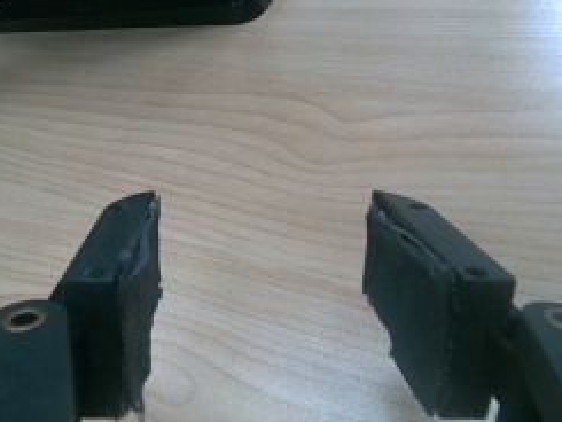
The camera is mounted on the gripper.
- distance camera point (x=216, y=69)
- 256 millimetres
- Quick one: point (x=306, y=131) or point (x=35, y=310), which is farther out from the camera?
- point (x=306, y=131)
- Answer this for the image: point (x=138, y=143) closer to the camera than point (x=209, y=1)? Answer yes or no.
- yes
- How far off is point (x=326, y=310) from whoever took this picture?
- 151 millimetres
